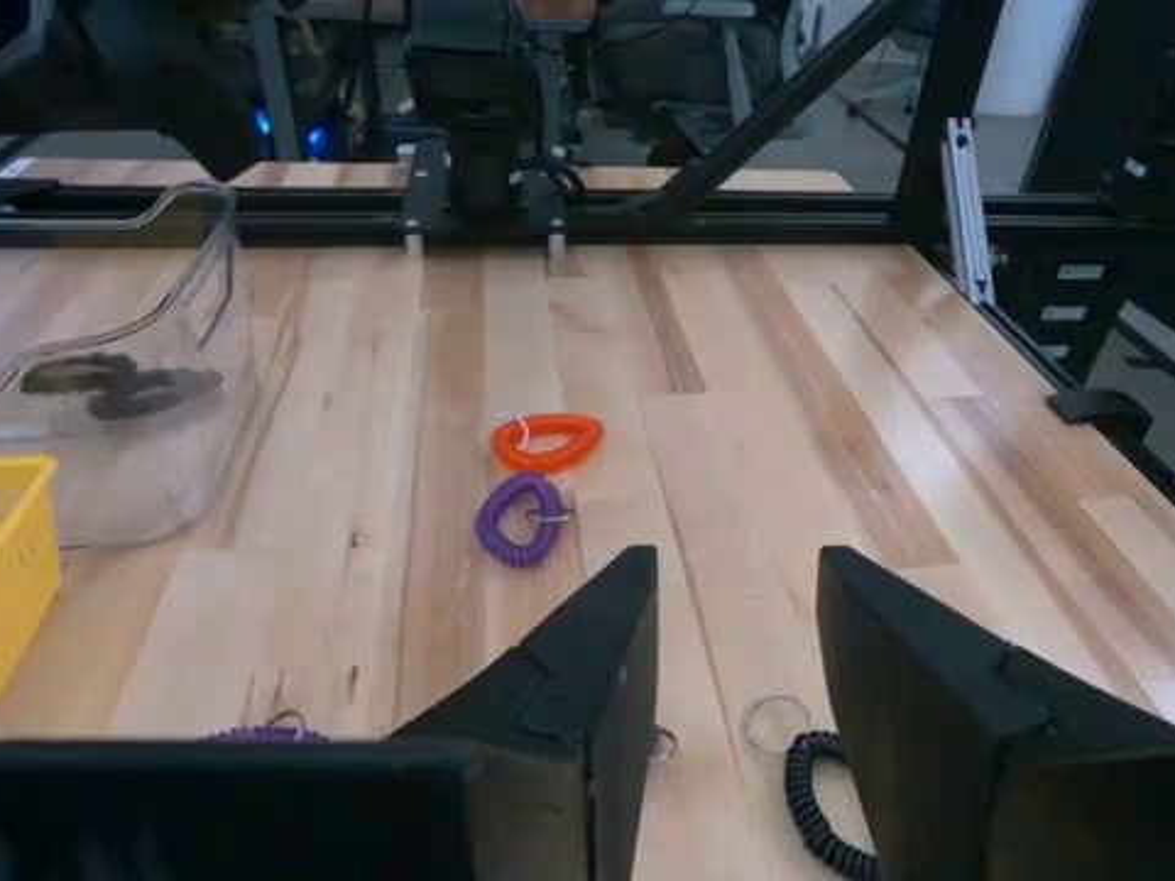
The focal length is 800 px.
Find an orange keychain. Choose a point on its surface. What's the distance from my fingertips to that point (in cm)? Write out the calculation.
Where the fingertips would meet: at (744, 585), depth ≈ 11.0 cm
Orange keychain: at (576, 427), depth ≈ 43.8 cm
Ahead = object depth - fingertip depth = 43.8 - 11.0 = 32.8 cm
Right of the fingertips ≈ -6.2 cm
Down from the fingertips ≈ -3.0 cm
Straight-line distance = √(ahead² + right² + down²) = √(32.8² + (-6.2)² + (-3.0)²) = 33.5 cm
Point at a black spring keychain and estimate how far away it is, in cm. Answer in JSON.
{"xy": [816, 745], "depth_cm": 29.4}
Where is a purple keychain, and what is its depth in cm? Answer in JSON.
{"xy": [515, 554], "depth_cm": 36.0}
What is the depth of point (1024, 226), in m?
0.696
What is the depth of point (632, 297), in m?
0.579
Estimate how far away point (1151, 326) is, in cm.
239.1
